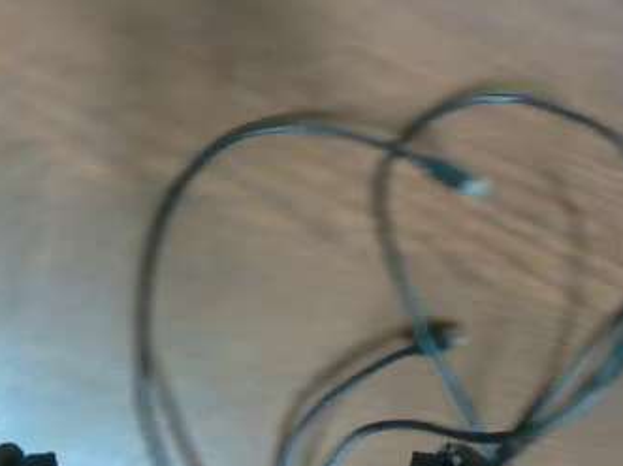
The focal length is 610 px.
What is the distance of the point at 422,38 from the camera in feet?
1.16

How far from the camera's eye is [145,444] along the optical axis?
290 millimetres

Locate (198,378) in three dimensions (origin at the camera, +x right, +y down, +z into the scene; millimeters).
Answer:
(-57, 73, 301)

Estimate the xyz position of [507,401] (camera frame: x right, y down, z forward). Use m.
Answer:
(0.112, 0.098, 0.365)

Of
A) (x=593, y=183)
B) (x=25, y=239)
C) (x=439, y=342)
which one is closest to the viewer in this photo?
(x=25, y=239)

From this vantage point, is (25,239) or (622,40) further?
(622,40)

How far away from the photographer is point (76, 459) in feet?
0.91

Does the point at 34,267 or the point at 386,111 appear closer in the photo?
the point at 34,267

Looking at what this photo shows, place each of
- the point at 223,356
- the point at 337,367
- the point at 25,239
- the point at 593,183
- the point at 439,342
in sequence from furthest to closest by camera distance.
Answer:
the point at 593,183
the point at 439,342
the point at 337,367
the point at 223,356
the point at 25,239

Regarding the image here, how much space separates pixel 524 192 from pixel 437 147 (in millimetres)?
62

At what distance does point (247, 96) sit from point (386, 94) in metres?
0.08

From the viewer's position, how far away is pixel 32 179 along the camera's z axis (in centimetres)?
27.6

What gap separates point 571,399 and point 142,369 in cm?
25.6

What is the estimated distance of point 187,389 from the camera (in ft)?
0.98

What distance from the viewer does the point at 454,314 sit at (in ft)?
1.17

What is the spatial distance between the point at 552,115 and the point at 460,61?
0.07m

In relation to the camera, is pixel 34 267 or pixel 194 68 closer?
pixel 34 267

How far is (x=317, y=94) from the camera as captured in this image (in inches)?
13.01

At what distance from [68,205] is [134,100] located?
0.06 metres

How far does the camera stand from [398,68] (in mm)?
349

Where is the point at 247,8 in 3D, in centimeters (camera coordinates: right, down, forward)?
(-3.4, -11.6, 31.9)

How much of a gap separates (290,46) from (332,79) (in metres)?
0.03

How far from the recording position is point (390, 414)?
13.32 inches
